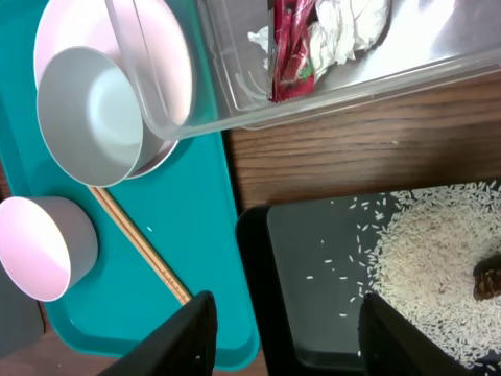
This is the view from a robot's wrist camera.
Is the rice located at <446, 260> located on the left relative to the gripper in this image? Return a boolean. false
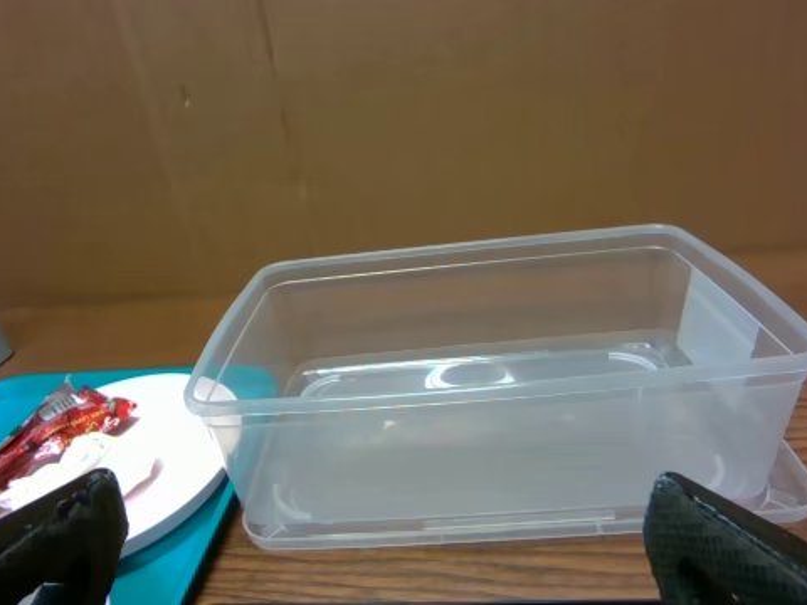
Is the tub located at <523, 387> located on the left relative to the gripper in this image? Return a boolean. false
